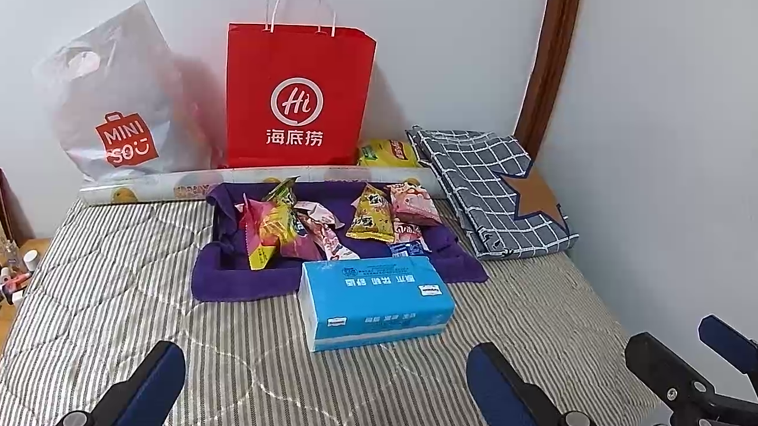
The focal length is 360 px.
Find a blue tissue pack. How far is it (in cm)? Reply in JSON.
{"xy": [375, 303], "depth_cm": 35.3}
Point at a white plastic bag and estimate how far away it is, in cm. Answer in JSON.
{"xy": [117, 103], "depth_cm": 43.5}
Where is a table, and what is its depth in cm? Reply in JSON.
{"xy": [273, 423], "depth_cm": 29.7}
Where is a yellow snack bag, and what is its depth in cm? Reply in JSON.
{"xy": [386, 152], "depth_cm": 68.5}
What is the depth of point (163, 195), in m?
0.530
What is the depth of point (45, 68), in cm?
36.8
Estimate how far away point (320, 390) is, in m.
0.330
